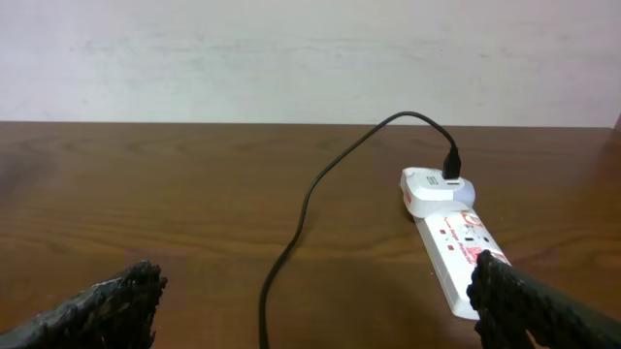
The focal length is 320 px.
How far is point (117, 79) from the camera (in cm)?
58.8
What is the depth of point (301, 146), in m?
0.532
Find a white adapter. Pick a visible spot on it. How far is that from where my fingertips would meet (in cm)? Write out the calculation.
Where the fingertips would meet: pixel (306, 288), depth ≈ 9.5 cm
White adapter: pixel (439, 199), depth ≈ 31.2 cm
Ahead = object depth - fingertip depth = 31.2 - 9.5 = 21.7 cm
Right of the fingertips ≈ 13.1 cm
Down from the fingertips ≈ -0.9 cm
Straight-line distance = √(ahead² + right² + down²) = √(21.7² + 13.1² + (-0.9)²) = 25.4 cm
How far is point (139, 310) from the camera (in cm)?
8.6
